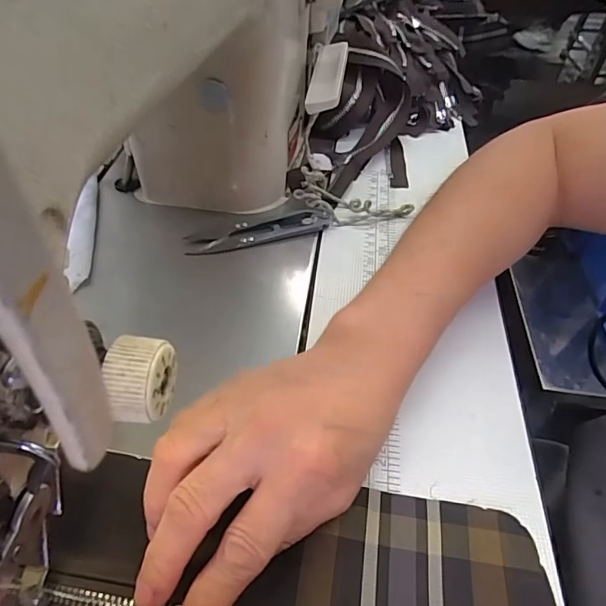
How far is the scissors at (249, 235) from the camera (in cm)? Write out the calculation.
Edges: (185, 248), (329, 217)
Physical size parallel to the image plane ≈ 10.3 cm
Size in the image = √((329 - 185)² + (248 - 217)²) = 147 px
Focal length ≈ 480 px
Depth = focal length · physical size / size in the image = 480 · 10.3 / 147 = 33.6 cm
